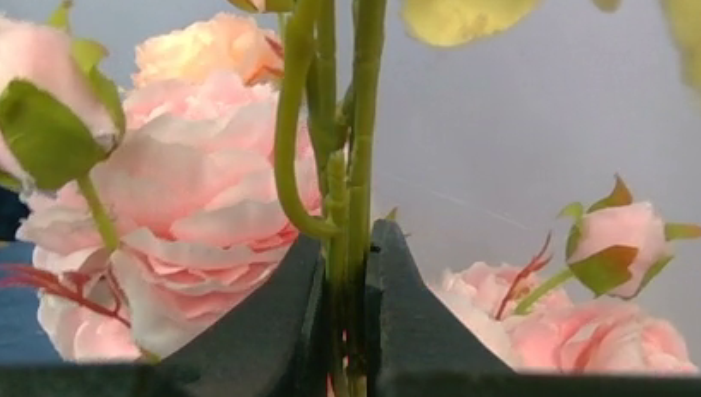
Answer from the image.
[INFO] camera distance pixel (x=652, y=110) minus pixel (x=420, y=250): -157 millimetres
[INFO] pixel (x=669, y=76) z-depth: 417 millimetres
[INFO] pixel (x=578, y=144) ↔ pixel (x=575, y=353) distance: 285 millimetres
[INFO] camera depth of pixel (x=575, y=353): 212 millimetres
